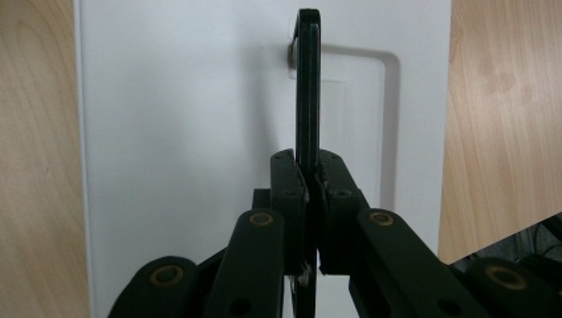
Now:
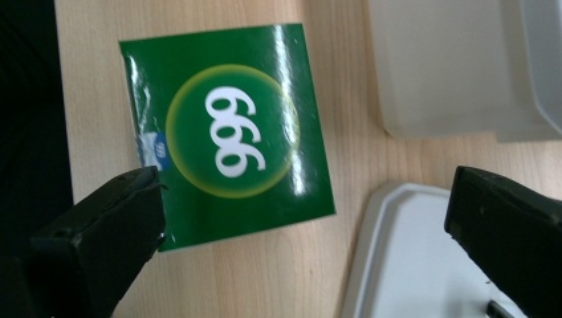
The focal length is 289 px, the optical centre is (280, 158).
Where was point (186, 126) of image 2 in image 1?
out of view
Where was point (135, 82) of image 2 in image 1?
out of view
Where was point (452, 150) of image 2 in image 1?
out of view
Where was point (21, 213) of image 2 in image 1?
out of view
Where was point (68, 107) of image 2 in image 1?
out of view
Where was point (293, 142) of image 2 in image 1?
out of view
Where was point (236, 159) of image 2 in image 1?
out of view
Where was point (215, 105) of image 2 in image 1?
out of view
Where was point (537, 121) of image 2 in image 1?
out of view
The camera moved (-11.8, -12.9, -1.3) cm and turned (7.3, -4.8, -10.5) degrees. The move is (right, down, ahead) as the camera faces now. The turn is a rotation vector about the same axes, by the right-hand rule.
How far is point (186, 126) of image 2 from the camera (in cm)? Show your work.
Same point in image 1: out of view, so can't triangulate
Estimated depth ≈ 11.6 cm
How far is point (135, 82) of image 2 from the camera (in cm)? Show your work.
Same point in image 1: out of view, so can't triangulate
Estimated depth ≈ 11.3 cm
